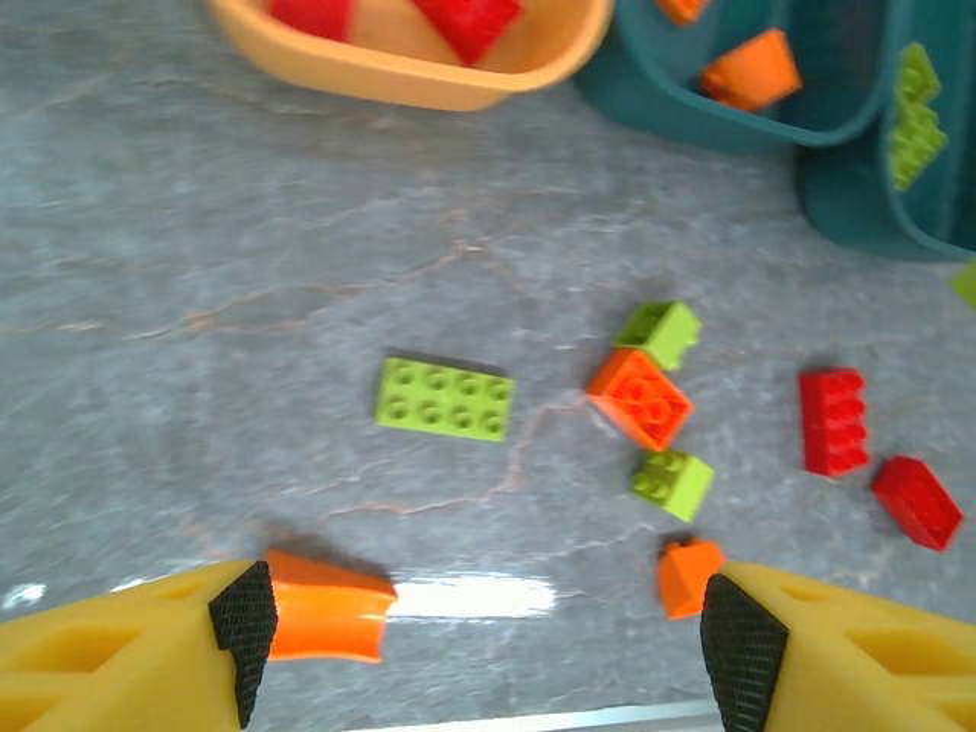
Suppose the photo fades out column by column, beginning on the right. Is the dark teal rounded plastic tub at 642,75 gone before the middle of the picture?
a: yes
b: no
a
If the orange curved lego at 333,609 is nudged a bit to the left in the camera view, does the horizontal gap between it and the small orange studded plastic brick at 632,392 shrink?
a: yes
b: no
b
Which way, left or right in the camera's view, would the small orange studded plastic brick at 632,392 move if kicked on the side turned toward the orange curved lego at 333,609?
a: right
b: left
a
